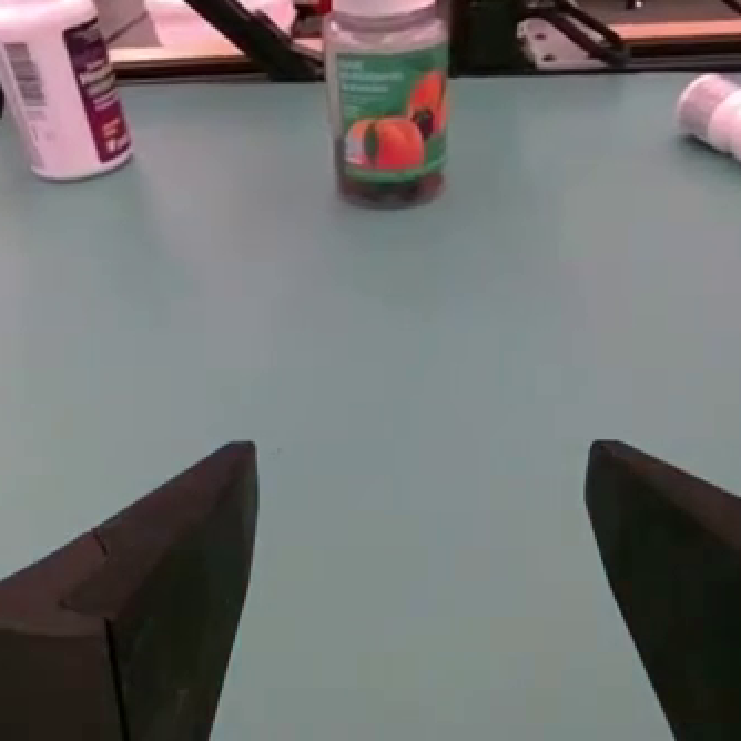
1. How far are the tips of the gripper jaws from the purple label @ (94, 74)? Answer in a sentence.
Measured from the fingertips, the purple label @ (94, 74) is 39.1 cm away.
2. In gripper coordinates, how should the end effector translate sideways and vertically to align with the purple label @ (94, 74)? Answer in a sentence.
To center the purple label @ (94, 74) on the tool axis, the gripper moves 16.0 cm to the left and 5.8 cm up.
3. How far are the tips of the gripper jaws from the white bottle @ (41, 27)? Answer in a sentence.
Measured from the fingertips, the white bottle @ (41, 27) is 38.8 cm away.
